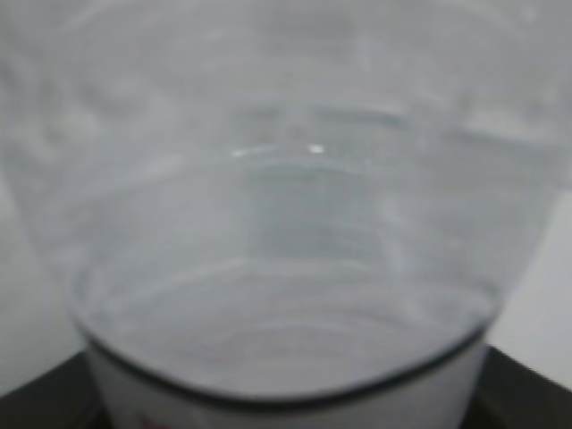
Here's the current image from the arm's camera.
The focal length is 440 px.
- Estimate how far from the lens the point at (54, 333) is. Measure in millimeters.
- Around 253 millimetres.
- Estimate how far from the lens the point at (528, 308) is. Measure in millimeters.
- Around 281 millimetres.
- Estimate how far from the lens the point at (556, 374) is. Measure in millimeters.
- Around 245 millimetres.
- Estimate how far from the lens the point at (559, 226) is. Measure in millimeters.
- Around 346 millimetres.
